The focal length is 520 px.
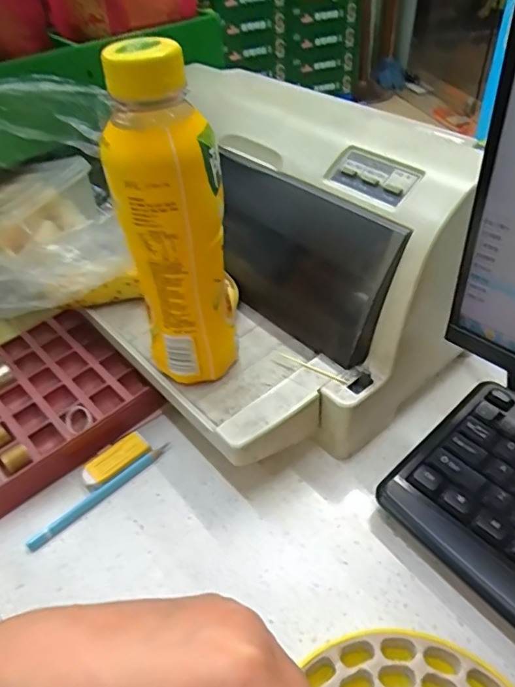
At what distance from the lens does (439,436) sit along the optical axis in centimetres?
37.4

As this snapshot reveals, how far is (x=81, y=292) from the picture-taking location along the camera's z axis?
41.5 cm

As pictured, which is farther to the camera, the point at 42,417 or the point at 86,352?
the point at 86,352

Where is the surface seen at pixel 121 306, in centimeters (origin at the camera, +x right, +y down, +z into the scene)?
(-11.8, -3.2, 45.8)

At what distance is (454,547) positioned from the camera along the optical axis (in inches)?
12.83

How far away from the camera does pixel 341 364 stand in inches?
14.93

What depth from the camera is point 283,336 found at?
16.37 inches

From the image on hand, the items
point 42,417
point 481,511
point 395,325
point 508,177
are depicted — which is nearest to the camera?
point 508,177

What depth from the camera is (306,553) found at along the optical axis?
0.341 m

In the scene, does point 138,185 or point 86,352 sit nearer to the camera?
point 138,185

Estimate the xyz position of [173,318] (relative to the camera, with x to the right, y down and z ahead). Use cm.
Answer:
(-5.5, -1.7, 34.6)

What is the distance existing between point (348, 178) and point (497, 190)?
0.129 m

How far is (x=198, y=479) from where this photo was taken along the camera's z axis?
1.251ft

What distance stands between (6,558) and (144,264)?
217mm

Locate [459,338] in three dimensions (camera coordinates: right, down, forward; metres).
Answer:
(0.140, -0.003, 0.362)

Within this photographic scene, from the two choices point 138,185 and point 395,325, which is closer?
point 138,185

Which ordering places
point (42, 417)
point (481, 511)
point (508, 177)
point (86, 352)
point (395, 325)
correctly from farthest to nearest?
point (86, 352) → point (42, 417) → point (395, 325) → point (481, 511) → point (508, 177)

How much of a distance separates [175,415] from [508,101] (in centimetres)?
31.2

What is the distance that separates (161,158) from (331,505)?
0.820 ft

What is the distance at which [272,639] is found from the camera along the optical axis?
0.196 metres

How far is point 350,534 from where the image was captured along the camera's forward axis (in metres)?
0.348

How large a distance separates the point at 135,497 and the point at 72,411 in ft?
0.274

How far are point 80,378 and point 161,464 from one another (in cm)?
10.0
